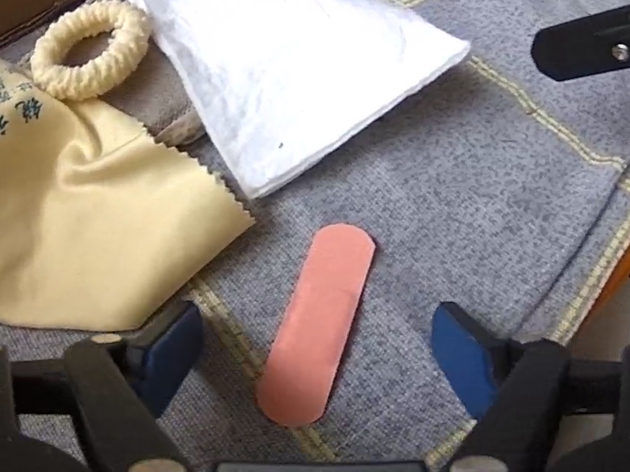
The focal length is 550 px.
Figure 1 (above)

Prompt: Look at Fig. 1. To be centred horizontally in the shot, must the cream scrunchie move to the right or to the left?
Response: Right.

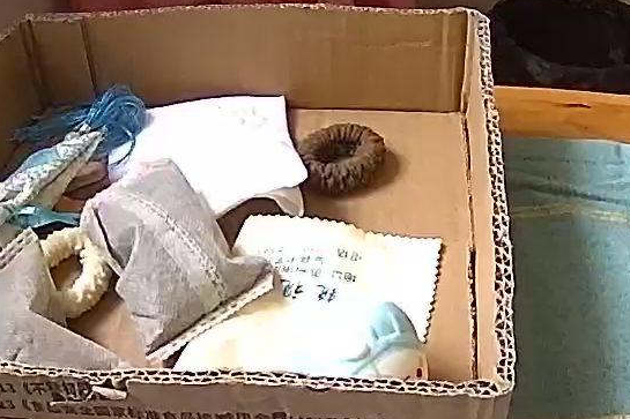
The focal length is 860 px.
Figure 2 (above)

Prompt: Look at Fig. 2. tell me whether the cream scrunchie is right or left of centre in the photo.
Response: Left.

